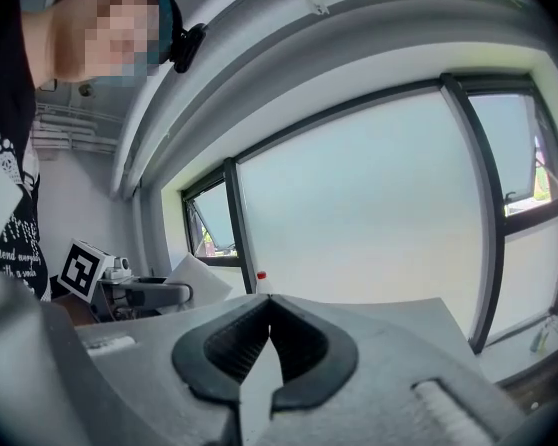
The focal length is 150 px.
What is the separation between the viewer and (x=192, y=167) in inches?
45.44

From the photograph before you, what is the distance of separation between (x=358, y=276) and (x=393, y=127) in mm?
914

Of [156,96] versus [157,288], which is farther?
[156,96]

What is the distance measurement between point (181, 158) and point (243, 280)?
1.199 meters

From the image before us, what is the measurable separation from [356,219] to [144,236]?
8.066 ft

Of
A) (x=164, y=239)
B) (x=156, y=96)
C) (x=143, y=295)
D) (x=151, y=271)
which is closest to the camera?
(x=143, y=295)

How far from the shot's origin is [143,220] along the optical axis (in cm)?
167.0

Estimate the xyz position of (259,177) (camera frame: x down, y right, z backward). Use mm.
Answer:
(-364, -154, -1164)

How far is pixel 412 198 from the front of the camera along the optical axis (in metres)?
0.669

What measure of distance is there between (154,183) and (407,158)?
2505 millimetres

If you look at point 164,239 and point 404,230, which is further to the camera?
point 164,239

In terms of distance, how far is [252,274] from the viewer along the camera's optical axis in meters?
1.191

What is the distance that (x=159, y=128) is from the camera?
0.771 meters

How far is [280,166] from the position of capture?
1.065m

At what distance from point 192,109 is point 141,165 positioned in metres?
0.847

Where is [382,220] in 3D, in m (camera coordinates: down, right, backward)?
(-0.010, 0.585, -0.765)

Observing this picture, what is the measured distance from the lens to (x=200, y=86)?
0.586 metres

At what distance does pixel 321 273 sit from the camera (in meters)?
0.974

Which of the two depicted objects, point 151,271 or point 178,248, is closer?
point 178,248

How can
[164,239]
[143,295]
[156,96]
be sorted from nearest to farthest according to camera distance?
1. [143,295]
2. [156,96]
3. [164,239]

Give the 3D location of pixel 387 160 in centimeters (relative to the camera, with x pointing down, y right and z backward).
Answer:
(-34.8, 61.8, -71.7)

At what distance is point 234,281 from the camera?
4.458 ft

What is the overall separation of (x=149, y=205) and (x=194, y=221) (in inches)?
33.06
